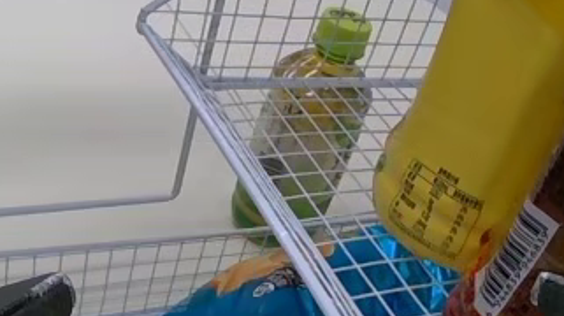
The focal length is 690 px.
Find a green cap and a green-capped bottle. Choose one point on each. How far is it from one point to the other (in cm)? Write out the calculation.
Green cap: pixel (341, 35), depth ~ 36.5 cm
Green-capped bottle: pixel (306, 132), depth ~ 37.5 cm
Offset across the image ~ 5.3 cm
Depth offset = 37.5 - 36.5 = 1.0 cm
Distance = sqrt(offset across the image**2 + depth offset**2) = sqrt(5.3**2 + 1.0**2) = 5.4 cm
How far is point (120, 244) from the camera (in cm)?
32.9
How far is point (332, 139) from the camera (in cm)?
38.8
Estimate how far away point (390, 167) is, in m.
0.221
